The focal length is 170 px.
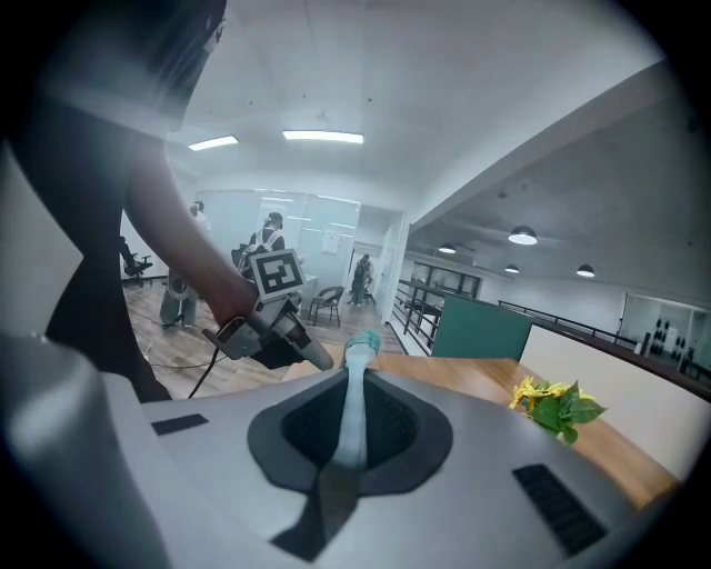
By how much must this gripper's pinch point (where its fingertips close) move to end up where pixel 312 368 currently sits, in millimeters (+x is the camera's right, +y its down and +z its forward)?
(-120, 189, 334)

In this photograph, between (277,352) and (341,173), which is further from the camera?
(341,173)

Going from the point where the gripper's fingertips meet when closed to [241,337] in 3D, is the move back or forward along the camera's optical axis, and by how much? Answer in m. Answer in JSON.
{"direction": "forward", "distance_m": 0.076}

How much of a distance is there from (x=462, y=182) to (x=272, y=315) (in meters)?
2.159

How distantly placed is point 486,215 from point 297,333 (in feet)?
15.010

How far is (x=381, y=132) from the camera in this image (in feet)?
6.430

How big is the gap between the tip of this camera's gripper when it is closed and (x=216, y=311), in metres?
0.195

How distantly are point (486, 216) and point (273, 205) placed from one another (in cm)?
464.4

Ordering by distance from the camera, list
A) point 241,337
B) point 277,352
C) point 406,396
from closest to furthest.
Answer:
1. point 406,396
2. point 241,337
3. point 277,352

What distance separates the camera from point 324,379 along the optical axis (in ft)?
0.300

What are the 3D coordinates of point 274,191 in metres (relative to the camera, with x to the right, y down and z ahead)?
(-1.607, -1.788, 2.853)

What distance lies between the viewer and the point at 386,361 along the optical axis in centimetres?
55.0

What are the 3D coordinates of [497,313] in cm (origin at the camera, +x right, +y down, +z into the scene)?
(81.0, 17.7, 80.4)

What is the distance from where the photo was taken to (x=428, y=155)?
2.186 metres

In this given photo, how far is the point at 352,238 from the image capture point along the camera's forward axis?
123.69 inches

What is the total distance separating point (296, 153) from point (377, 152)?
4.934 feet

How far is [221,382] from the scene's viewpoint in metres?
0.959

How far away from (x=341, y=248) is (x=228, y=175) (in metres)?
2.925

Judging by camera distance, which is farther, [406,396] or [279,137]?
[279,137]

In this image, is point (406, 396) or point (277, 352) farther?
point (277, 352)

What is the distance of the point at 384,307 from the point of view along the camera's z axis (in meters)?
3.416

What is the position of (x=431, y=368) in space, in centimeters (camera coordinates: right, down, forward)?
(26.4, 30.3, 53.4)

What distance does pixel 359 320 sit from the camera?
327.7cm

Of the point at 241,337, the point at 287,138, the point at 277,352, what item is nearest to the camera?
the point at 241,337

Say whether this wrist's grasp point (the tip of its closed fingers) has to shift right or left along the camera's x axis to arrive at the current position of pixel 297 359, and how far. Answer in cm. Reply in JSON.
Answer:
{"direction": "left", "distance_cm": 8.7}

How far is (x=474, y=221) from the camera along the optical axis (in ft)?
11.821

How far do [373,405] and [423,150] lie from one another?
3.122 metres
